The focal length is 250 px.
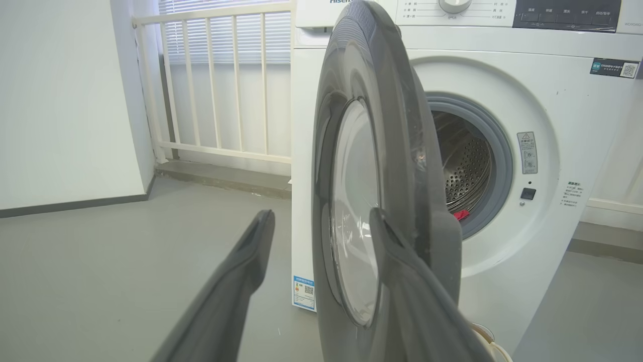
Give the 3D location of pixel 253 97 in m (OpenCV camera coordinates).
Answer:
(-0.419, -0.610, 1.532)

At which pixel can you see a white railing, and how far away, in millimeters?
(215, 85), 1556 millimeters

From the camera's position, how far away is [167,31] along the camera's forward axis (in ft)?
4.940

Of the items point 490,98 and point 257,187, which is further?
point 257,187

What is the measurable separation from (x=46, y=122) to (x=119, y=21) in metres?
0.655

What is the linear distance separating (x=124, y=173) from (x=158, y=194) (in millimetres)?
268

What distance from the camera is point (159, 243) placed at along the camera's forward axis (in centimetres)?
111.6

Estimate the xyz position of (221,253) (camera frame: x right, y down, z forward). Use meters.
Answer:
(-0.426, 0.253, 1.061)

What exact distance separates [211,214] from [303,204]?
980 mm

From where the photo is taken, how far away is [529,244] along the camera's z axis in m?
0.490

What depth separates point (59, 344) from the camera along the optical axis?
0.633 metres

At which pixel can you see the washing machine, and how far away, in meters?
(552, 126), 0.416 meters

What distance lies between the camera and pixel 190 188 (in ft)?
5.926

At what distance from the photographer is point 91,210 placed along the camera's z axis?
1.404 metres

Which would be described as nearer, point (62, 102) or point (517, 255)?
point (517, 255)

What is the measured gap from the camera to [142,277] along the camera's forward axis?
904mm

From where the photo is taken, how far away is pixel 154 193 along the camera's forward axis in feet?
5.489

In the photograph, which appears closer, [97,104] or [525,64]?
[525,64]

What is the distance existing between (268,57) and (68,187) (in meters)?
1.366
